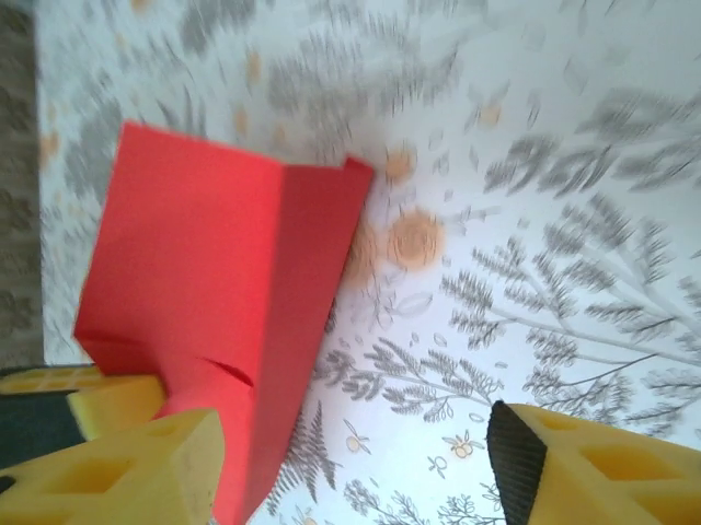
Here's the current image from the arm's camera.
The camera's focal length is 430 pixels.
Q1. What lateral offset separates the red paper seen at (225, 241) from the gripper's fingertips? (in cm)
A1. left 5.4 centimetres

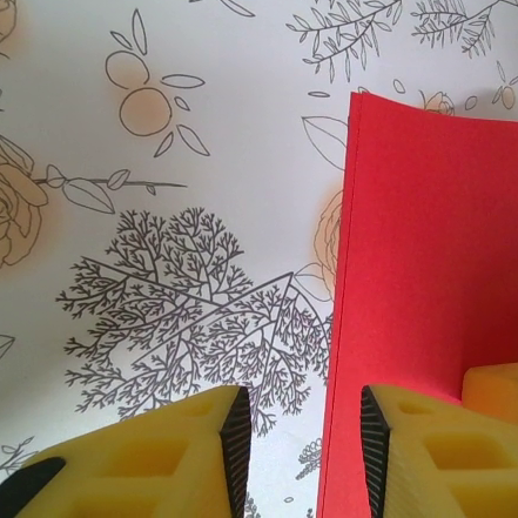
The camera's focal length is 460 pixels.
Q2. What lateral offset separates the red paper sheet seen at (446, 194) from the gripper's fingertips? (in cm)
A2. right 5.2 centimetres

